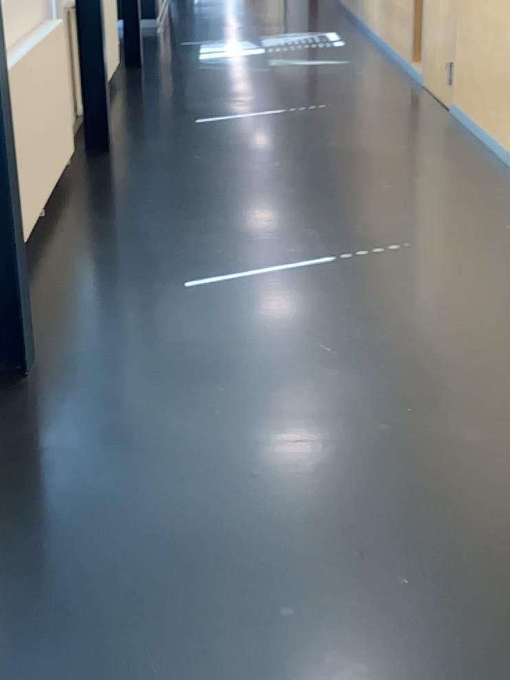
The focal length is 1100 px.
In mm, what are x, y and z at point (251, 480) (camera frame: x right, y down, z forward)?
(-10, 375, 2999)

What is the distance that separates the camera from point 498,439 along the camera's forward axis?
10.5 ft

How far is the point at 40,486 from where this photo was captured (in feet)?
9.75

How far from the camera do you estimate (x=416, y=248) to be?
4.70 metres

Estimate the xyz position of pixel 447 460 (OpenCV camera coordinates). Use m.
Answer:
(0.53, 0.33, 3.08)

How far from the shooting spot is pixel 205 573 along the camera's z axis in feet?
8.58

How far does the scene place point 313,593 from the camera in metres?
2.54

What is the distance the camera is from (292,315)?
407 cm

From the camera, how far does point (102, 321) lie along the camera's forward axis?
4.03 meters

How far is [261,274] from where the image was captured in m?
4.46

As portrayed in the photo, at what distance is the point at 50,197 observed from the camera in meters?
4.89

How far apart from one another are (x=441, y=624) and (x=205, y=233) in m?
2.79

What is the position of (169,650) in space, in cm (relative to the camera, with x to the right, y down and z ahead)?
(-18, 65, 237)
